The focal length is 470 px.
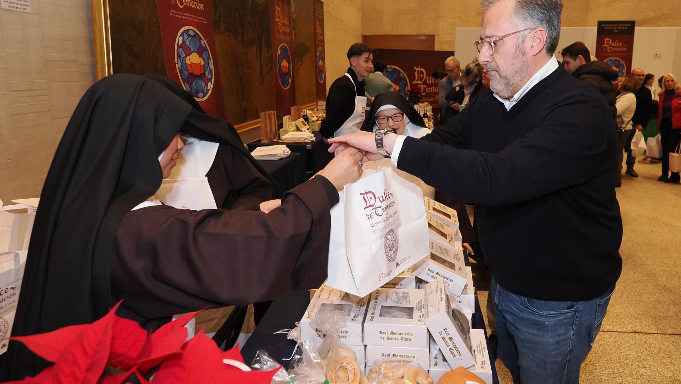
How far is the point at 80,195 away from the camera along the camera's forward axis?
43.8 inches

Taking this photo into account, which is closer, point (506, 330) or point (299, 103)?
point (506, 330)

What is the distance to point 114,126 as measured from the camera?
1.20m

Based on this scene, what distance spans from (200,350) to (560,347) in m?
1.49

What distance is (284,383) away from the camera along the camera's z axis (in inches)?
50.5

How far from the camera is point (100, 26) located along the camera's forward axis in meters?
3.06

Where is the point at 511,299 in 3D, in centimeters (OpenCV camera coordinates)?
(64, 40, 177)

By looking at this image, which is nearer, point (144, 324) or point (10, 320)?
point (144, 324)

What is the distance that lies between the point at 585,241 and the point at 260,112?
522 centimetres

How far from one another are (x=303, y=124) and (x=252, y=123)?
890mm

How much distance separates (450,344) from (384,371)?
21 centimetres

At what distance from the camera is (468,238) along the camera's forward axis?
3.33m

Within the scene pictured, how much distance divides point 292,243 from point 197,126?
762mm

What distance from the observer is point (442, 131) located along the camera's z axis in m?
2.10

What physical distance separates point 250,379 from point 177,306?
666mm

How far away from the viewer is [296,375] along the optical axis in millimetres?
1340

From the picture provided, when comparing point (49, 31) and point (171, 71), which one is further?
point (171, 71)

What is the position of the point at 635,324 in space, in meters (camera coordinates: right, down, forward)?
(2.21, 0.99, 3.56)

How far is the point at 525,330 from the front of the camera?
5.72ft

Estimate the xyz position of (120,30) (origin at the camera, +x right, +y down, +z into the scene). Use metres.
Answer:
(-1.49, -1.09, 3.20)

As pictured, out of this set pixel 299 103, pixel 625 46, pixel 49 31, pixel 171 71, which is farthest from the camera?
pixel 625 46

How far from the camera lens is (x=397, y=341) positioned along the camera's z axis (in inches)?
56.4

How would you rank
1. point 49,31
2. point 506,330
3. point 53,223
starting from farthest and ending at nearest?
1. point 49,31
2. point 506,330
3. point 53,223
